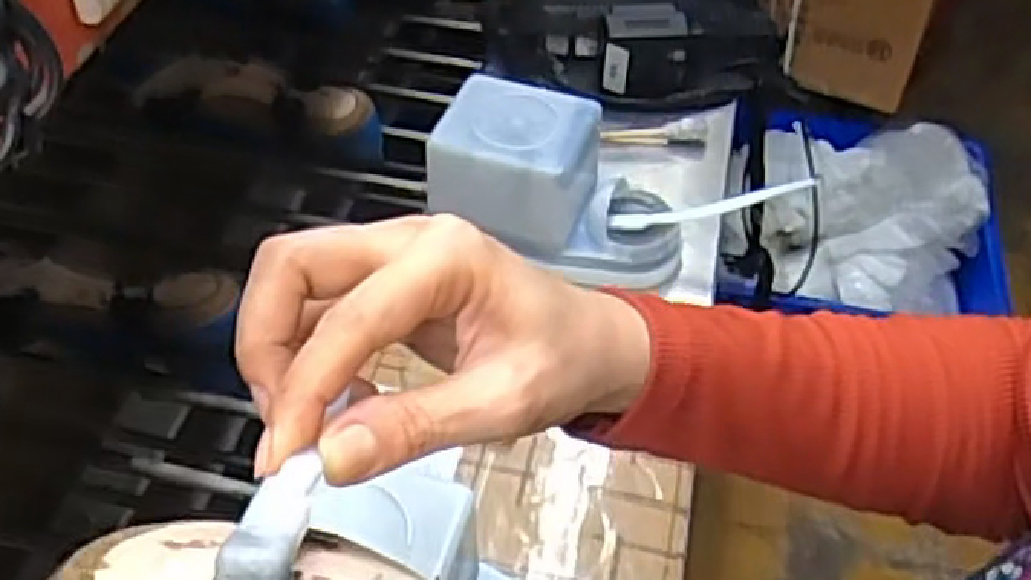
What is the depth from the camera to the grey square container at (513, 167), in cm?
81.0
